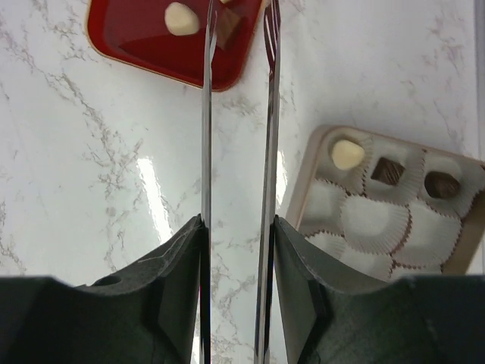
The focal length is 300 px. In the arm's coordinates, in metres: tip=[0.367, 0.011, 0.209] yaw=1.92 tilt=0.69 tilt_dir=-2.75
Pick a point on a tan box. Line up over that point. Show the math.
Tan box: pixel (301, 186)
Going straight down, the gripper lands at: (245, 171)
Offset right in the image ≈ 0.061 m
Offset up in the image ≈ -0.011 m
Image right, in the arm's axes = (cos(yaw), sin(yaw)) = (cos(1.92), sin(1.92)) = (-0.342, 0.940)
Image up, in the arm's axes = (-sin(yaw), cos(yaw)) = (-0.940, -0.342)
Move = offset right · image right + offset up · image up = 0.061 · (-0.342, 0.940) + (-0.011) · (-0.940, -0.342) = (-0.011, 0.061) m
Goal = tip + move = (0.367, 0.011) + (-0.011, 0.061) = (0.356, 0.072) m
Distance to move = √((-0.011)² + 0.061²) = 0.062 m
Lined up to begin with (within 0.02 m)? 0.062 ≥ 0.02, so no
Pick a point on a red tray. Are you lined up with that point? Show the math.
Red tray: pixel (129, 30)
Going straight down, the gripper lands at: (245, 171)
Offset right in the image ≈ -0.123 m
Offset up in the image ≈ 0.153 m
Image right, in the arm's axes = (cos(yaw), sin(yaw)) = (cos(1.92), sin(1.92)) = (-0.342, 0.940)
Image up, in the arm's axes = (-sin(yaw), cos(yaw)) = (-0.940, -0.342)
Move = offset right · image right + offset up · image up = -0.123 · (-0.342, 0.940) + 0.153 · (-0.940, -0.342) = (-0.102, -0.168) m
Goal = tip + move = (0.367, 0.011) + (-0.102, -0.168) = (0.265, -0.157) m
Distance to move = √((-0.102)² + (-0.168)²) = 0.197 m
Lined up (within 0.02 m)? 0.197 ≥ 0.02, so no
